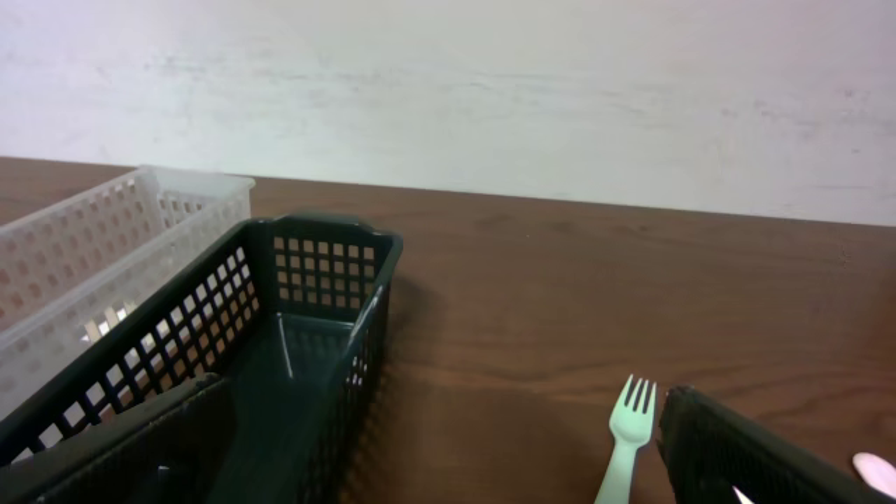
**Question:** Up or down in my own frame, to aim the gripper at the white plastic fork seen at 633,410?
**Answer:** It's down in the gripper's frame.

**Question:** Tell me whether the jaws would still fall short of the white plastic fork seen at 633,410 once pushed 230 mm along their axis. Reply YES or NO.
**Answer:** NO

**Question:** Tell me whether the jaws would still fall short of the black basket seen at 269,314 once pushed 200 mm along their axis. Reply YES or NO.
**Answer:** YES

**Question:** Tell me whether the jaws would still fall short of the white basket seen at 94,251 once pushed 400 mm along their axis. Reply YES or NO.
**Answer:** NO

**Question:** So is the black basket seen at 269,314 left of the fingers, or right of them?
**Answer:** For the black basket seen at 269,314, it's left.

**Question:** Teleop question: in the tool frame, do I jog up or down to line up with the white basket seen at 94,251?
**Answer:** Shift down.

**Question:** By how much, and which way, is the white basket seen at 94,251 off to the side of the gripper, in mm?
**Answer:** 290 mm left, approximately.

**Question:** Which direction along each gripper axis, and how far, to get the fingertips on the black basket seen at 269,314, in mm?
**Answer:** Go 146 mm left, 133 mm down and 247 mm forward.

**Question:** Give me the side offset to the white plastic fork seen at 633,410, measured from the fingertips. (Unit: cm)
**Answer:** It's 12.8 cm right.

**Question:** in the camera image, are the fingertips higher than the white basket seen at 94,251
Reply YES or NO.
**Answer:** NO.

